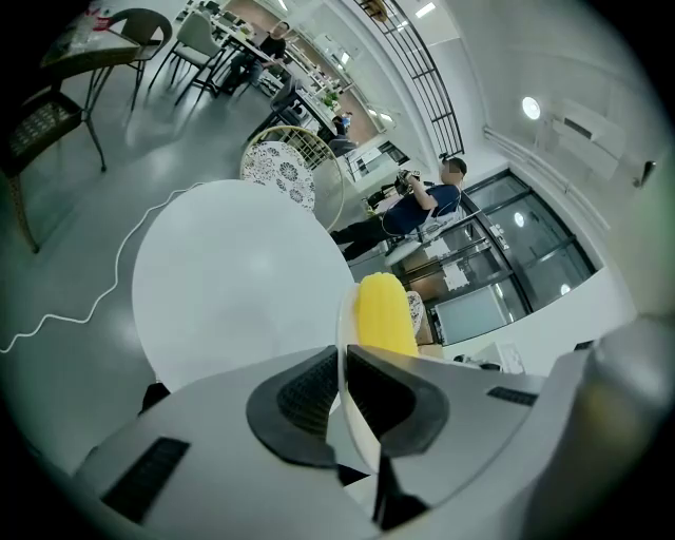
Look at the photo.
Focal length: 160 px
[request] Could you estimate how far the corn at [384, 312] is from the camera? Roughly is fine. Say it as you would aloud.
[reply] Five inches
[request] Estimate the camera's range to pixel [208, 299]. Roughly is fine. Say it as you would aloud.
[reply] Seven inches
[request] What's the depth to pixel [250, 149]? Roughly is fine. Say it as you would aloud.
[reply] Twenty inches
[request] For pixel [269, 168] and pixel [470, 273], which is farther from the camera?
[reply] Pixel [470, 273]
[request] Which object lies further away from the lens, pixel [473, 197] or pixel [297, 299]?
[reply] Pixel [473, 197]
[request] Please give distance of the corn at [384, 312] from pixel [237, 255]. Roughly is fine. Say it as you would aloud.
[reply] Nine inches
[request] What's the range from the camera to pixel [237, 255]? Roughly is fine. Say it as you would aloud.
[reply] Nine inches
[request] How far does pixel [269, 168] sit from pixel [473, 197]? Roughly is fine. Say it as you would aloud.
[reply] Two hundred eleven inches
